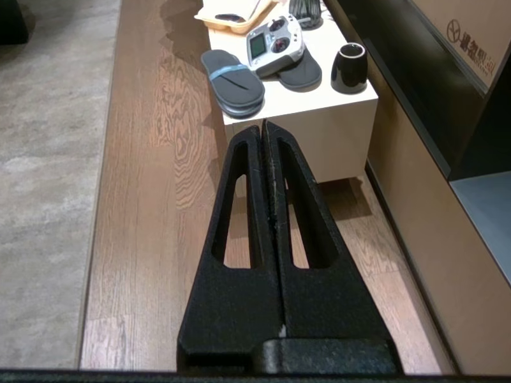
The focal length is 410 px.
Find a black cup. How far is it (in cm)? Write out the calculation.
Position in the image: (350, 67)
Endpoints: (349, 43), (349, 93)
Span in pixels = 93 - 43 = 50 px
Actual span ≈ 12.3 cm
Distance = focal length * actual span / span in pixels = 410 * 12.3 / 50 = 100.9 cm
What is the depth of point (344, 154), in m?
1.146
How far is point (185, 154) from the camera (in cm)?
149.1
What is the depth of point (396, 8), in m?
1.004
